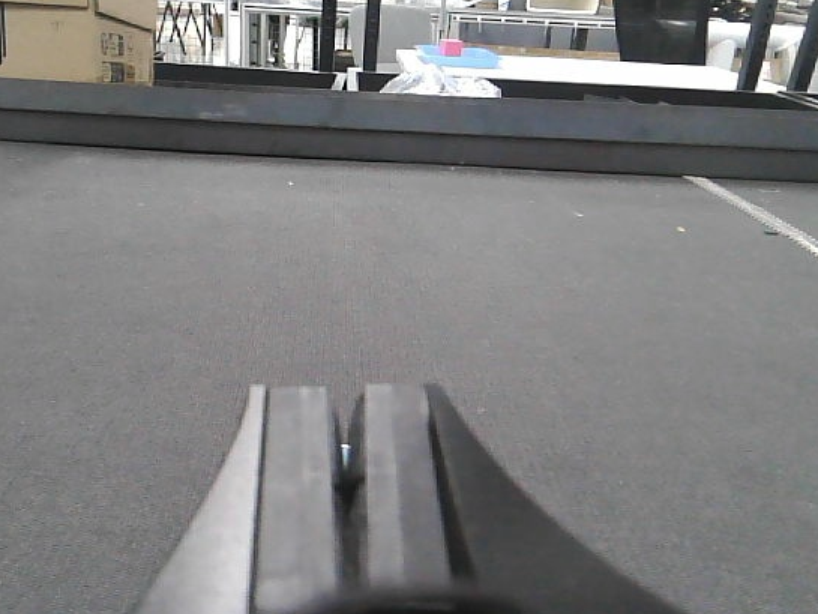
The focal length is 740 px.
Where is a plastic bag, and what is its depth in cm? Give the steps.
Position in the image: (422, 81)
Endpoints: (394, 78), (491, 83)
Apparent size = sqrt((491 - 394)**2 + (83 - 78)**2) = 97 px
Real size ~ 21.2 cm
Distance from the camera = focal length * real size / apparent size = 740 * 21.2 / 97 = 161.7 cm
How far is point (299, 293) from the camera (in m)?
0.545
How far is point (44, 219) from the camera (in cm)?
65.9
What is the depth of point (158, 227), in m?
0.658
